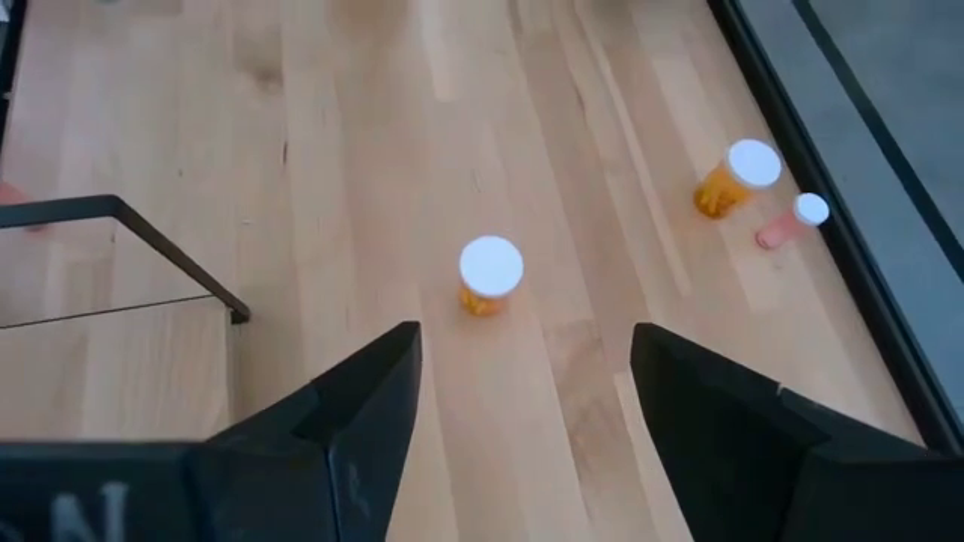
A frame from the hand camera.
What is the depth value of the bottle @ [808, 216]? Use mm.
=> 394
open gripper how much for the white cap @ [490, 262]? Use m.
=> 0.045
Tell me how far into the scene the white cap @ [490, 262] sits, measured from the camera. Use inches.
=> 13.6
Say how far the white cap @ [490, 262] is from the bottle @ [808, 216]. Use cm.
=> 26.6
